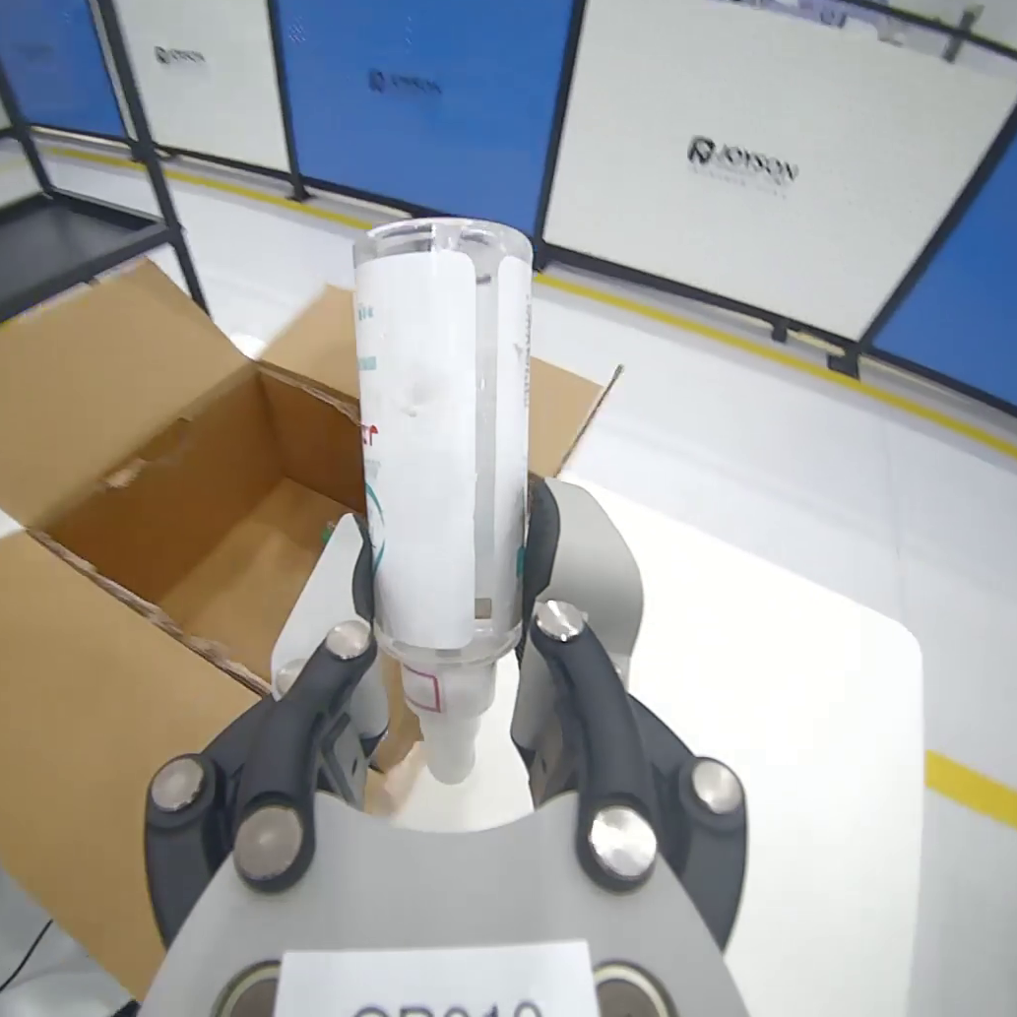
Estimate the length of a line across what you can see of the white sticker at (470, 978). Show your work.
True size: about 3.2 cm
Edge pixels: (279, 978), (593, 978)
Apparent size = 593 - 279 = 314 px
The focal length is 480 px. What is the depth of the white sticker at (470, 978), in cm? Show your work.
Depth = focal length * true size / apparent size = 480 * 3.2 / 314 = 4.9 cm
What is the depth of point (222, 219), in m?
2.420
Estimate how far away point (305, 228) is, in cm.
240.4
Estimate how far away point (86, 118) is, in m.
2.768
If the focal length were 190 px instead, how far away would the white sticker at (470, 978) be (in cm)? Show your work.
Depth = focal length * true size / apparent size = 190 * 3.2 / 314 = 1.9 cm
